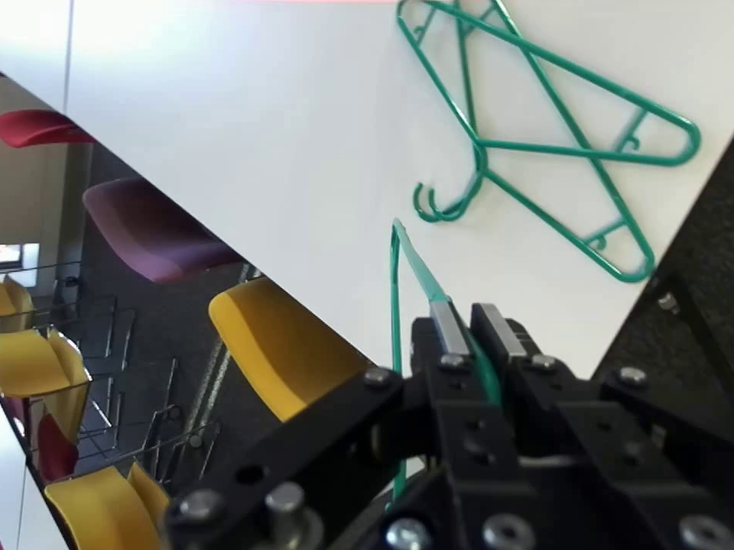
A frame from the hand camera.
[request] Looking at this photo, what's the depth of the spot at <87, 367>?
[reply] I'd estimate 3.401m.
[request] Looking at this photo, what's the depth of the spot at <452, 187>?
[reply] I'd estimate 0.697m.
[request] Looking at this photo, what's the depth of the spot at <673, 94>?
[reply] I'd estimate 0.522m.
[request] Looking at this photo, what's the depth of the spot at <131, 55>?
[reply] I'd estimate 1.210m.
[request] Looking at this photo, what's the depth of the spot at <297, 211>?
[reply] I'd estimate 0.894m.
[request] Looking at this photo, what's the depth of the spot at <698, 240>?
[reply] I'd estimate 1.163m.
